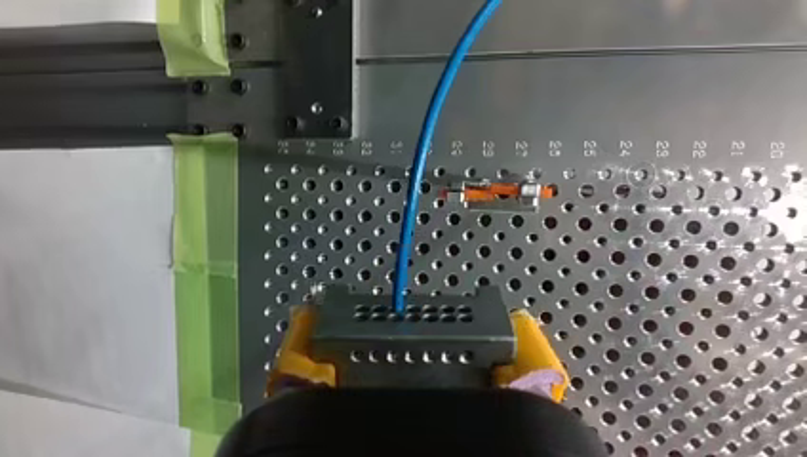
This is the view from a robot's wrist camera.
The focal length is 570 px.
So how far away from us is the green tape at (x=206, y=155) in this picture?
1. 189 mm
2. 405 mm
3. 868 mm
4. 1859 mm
2

